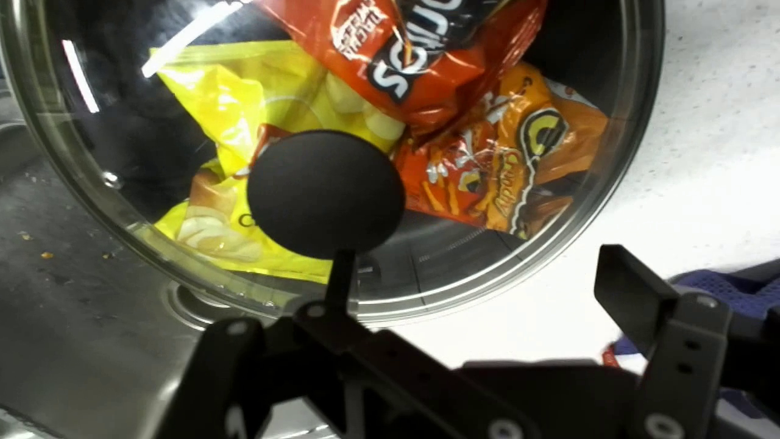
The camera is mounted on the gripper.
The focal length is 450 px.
Does nudging the knob on its left side, as the camera sees it, move it closer or farther, relative to the lid?
closer
If the photo were rotated 180 degrees, would the lid be to the left or right of the knob?
left
Someone directly in front of the camera, looking back at it, wants to face the yellow bag at pixel (237,122). Should they turn right or left?
right
If the camera pans right, does the yellow bag at pixel (237,122) leave the frame earlier or later than whatever is at the centre right now?
earlier
